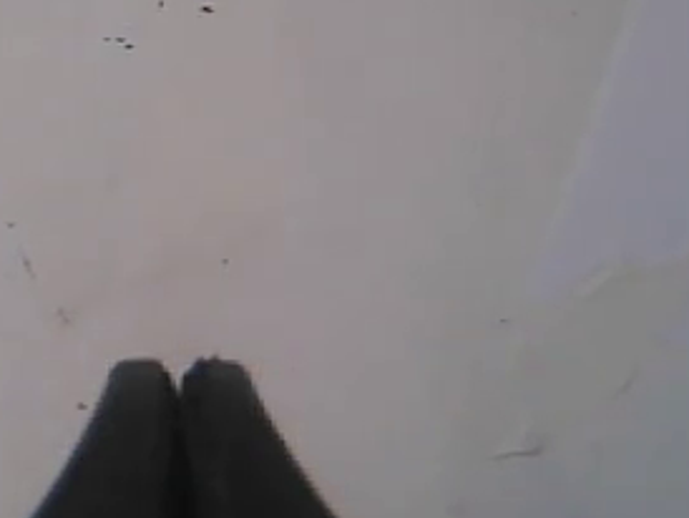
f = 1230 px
| less depth (the spot at (373, 41) vs the spot at (265, 438)) | spot at (265, 438) |
| range to the spot at (448, 240) (inches) | 10.7 |
| the spot at (242, 154) distance from viewpoint (inches) | 11.2 |
| the spot at (375, 8) camera distance (inches) | 12.2 |
| range to the spot at (189, 451) (inches) | 3.9 |
| real distance the spot at (373, 41) to the spot at (265, 438) (inches) | 8.5 |
